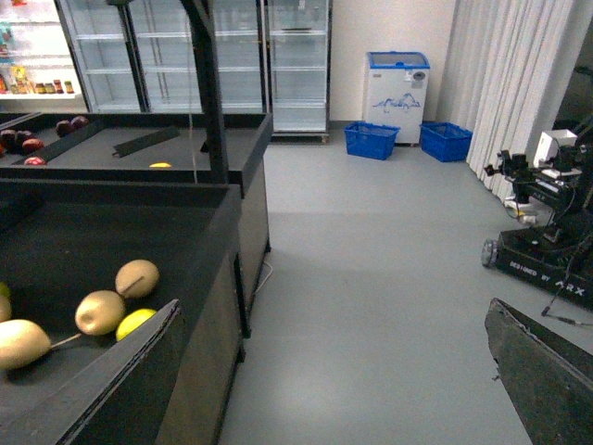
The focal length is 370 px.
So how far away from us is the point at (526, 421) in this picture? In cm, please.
That's 8.5 cm.
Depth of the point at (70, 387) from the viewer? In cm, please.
6.5 cm or so.
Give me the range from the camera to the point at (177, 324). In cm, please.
Close to 10.1 cm.
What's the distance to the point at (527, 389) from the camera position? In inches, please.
Roughly 3.3 in from the viewpoint.
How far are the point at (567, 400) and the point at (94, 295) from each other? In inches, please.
It comes to 29.5 in.
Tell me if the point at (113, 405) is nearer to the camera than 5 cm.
No
